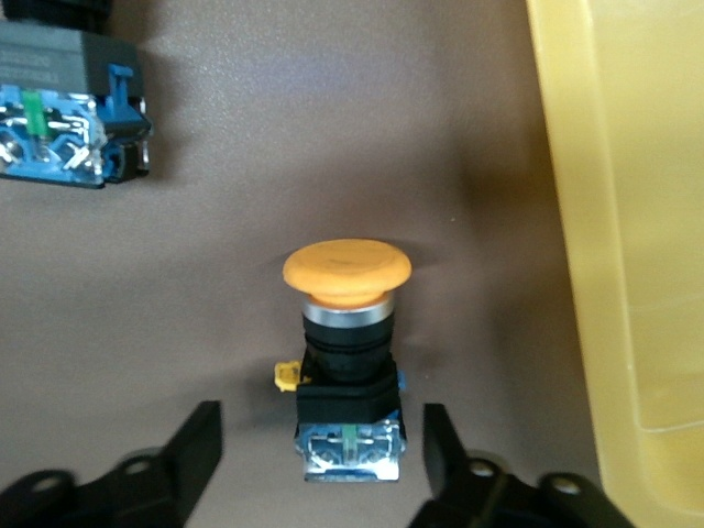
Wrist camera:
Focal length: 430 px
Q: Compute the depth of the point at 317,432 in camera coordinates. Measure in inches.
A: 5.4
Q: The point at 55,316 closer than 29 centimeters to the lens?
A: yep
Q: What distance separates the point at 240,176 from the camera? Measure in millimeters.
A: 142
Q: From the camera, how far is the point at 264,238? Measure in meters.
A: 0.148
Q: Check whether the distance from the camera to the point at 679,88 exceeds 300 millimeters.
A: nope
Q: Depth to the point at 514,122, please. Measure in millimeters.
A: 133
